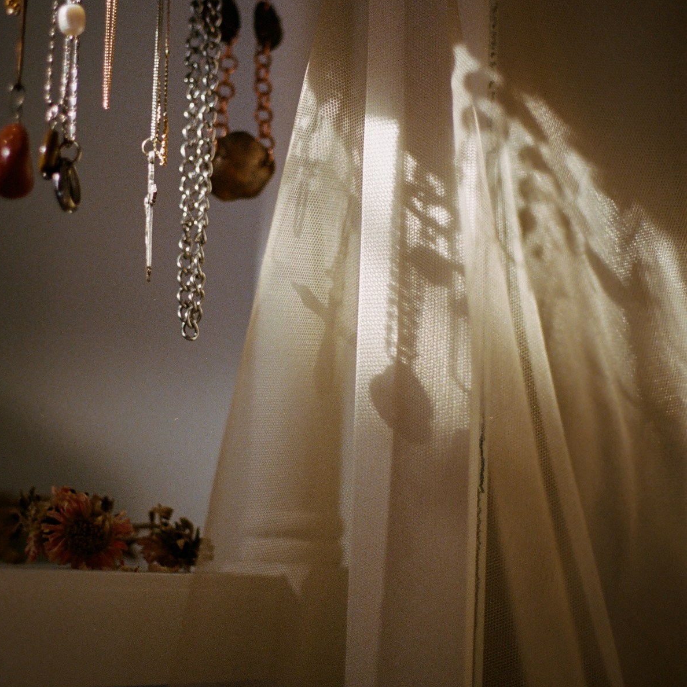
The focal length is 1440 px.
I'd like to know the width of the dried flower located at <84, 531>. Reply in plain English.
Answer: I'd estimate 4.0 cm.
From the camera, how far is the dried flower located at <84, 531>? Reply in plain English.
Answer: Close to 65.5 cm.
